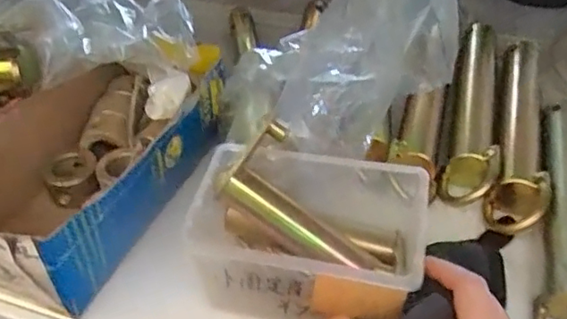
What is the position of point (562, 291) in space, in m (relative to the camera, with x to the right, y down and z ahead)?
(0.154, 0.073, 0.329)

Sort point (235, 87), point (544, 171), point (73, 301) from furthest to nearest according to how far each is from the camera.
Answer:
1. point (235, 87)
2. point (544, 171)
3. point (73, 301)

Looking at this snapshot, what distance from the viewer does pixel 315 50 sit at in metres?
0.401

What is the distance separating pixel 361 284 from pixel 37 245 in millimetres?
172

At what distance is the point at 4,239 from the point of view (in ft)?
1.041

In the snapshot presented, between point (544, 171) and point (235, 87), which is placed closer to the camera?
point (544, 171)

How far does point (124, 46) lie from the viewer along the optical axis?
42.7 centimetres

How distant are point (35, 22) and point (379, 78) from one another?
0.792 feet

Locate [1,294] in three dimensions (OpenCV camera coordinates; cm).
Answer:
(-17.5, 8.4, 36.2)

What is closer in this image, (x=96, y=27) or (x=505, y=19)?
(x=96, y=27)

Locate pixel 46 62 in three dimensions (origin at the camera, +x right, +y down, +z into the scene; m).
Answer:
(-0.167, -0.069, 0.420)

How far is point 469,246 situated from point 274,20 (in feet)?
1.105

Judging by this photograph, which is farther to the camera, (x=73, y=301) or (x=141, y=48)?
(x=141, y=48)

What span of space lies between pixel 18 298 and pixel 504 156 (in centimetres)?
32.9

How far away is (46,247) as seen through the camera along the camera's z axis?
1.040ft

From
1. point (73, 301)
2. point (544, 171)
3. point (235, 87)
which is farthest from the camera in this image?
point (235, 87)

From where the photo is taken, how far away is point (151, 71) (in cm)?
44.4

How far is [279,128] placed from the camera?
0.342 m

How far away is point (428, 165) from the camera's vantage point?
0.417 m

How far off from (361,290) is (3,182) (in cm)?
27.3

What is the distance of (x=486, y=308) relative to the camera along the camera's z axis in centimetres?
28.5

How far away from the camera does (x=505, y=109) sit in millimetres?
454

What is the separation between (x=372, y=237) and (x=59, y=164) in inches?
9.21
